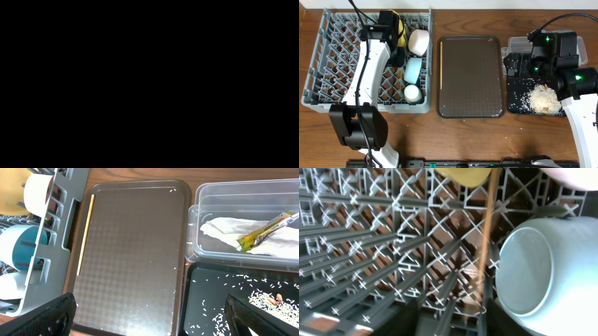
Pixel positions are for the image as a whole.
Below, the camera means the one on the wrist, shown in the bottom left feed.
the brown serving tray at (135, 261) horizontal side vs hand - Left
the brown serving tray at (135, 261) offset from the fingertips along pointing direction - 266 millimeters
